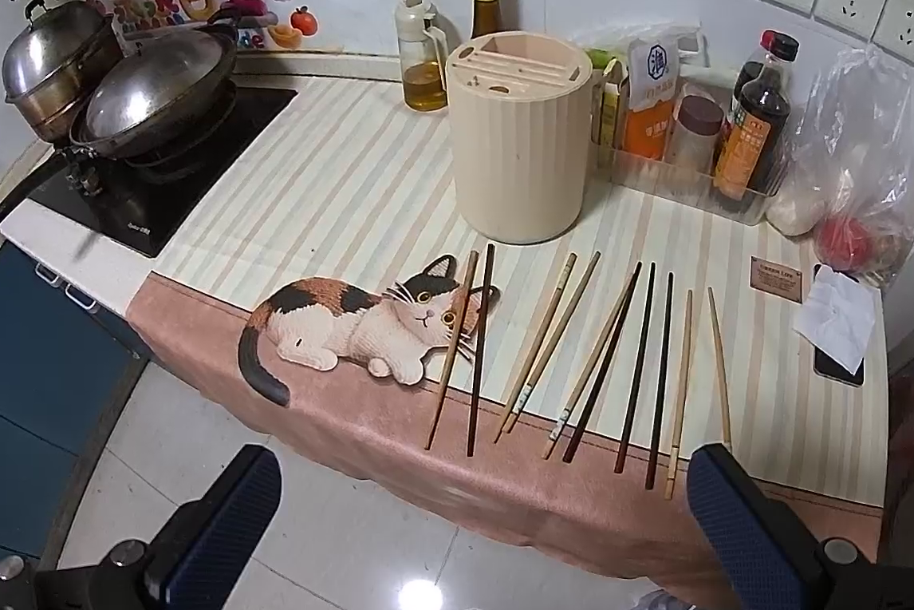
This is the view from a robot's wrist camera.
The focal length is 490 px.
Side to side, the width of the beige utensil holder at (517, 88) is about 5.6 in.
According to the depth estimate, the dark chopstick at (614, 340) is 19.4 in from the camera.
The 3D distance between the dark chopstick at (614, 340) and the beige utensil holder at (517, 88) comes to 10.6 in.
